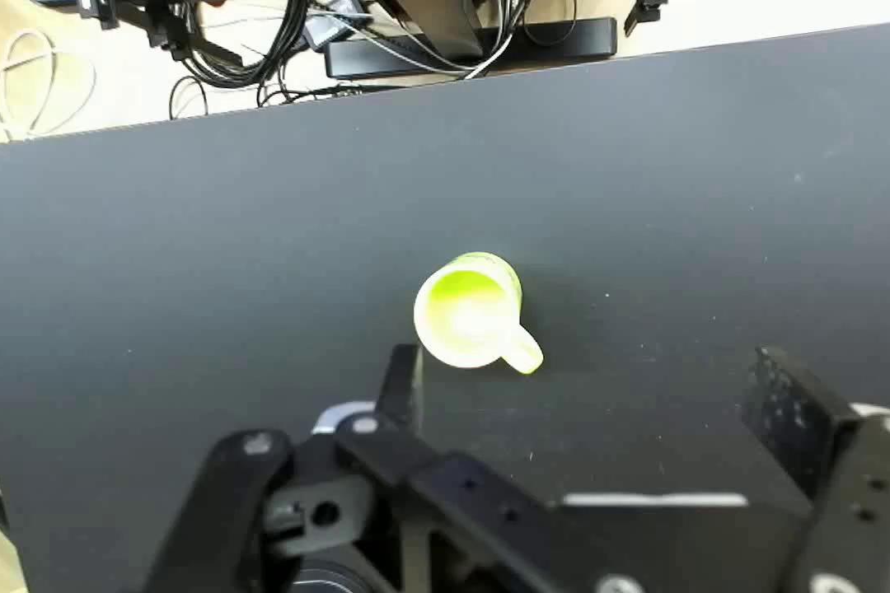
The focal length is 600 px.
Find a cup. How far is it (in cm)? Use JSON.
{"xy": [473, 334], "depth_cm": 58.3}
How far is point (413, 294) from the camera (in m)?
0.592
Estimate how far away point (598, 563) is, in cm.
7.3
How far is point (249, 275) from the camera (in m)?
0.603
